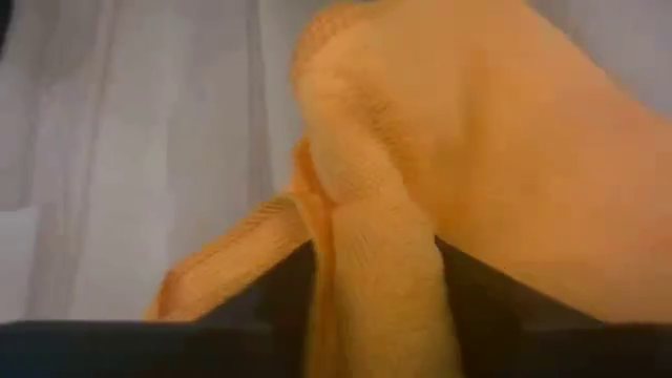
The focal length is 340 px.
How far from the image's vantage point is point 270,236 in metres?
0.108

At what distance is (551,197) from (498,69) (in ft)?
0.164

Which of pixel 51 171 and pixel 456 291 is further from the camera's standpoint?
pixel 51 171

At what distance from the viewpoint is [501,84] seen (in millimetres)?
125

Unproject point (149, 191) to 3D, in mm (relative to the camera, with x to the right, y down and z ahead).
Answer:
(-66, 0, 119)

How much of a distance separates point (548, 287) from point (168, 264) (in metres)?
0.123

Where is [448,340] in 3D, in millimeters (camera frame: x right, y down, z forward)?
(27, 36, 82)

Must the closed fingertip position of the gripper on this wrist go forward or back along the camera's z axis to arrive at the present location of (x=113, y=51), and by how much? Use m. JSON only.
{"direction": "forward", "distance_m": 0.029}

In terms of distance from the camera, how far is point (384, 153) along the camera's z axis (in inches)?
4.37

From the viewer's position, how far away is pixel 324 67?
0.376 feet

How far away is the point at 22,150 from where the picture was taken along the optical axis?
134 millimetres

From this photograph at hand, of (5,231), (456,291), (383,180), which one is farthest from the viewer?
(5,231)

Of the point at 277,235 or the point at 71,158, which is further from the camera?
the point at 71,158

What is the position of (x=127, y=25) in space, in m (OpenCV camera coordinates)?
(-0.088, -0.069, 0.140)

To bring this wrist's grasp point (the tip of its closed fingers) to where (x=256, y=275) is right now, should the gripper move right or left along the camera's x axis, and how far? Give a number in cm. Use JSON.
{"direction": "left", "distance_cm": 3.5}

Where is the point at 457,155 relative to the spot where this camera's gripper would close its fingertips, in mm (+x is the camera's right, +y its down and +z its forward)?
(31, -31, 9)

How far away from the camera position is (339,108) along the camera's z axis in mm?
112

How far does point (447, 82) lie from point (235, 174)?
0.081 metres

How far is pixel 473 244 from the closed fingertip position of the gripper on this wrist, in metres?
0.035

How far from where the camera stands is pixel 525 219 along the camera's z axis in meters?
0.115

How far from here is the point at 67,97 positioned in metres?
0.137

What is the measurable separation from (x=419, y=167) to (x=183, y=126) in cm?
8.5

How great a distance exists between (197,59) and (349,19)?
0.059 meters

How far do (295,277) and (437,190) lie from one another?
62mm

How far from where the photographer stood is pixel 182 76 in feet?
0.422

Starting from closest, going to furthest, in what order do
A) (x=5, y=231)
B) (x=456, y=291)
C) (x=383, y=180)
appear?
1. (x=456, y=291)
2. (x=383, y=180)
3. (x=5, y=231)
